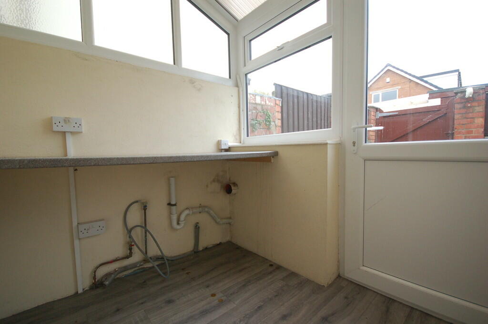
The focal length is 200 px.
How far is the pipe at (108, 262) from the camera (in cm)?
148.3
